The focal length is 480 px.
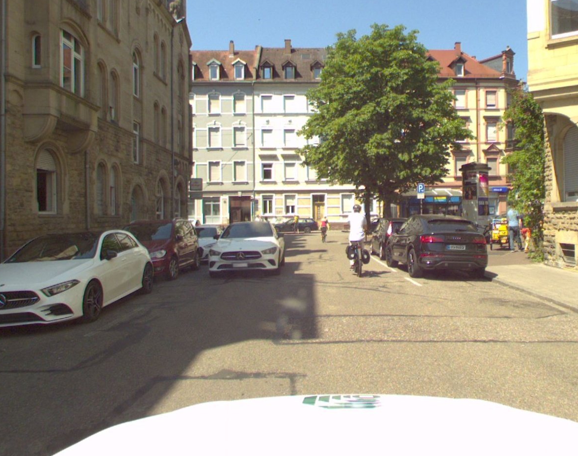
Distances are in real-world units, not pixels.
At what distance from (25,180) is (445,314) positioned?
1250 cm

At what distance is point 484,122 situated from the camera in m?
49.2

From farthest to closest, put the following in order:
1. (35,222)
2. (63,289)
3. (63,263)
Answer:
(35,222) → (63,263) → (63,289)

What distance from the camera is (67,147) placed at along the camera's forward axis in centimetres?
1674

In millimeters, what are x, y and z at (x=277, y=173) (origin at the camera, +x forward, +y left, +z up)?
(50741, 1017, 5728)

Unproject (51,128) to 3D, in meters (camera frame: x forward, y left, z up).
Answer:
(14.51, 6.78, 2.85)

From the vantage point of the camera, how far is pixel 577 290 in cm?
911

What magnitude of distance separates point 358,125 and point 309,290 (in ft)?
43.2

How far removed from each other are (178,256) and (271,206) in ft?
125

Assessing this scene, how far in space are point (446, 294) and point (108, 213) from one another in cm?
1516

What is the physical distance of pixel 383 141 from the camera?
20665 mm

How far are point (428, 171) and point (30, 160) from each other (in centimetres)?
1509

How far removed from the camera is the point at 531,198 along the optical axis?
45.3 ft

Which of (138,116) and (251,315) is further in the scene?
(138,116)

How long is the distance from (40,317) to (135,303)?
234cm

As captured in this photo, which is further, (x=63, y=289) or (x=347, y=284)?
(x=347, y=284)

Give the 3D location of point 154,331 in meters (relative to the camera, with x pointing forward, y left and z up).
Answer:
(6.87, 1.81, -1.40)

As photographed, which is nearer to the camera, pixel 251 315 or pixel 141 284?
pixel 251 315

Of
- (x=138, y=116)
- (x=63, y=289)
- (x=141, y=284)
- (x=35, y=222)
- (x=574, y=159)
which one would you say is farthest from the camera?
(x=138, y=116)

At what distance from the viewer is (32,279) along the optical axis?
287 inches

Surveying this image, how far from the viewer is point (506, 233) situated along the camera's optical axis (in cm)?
1825

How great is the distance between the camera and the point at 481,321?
267 inches

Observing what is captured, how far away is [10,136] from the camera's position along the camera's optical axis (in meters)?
13.8
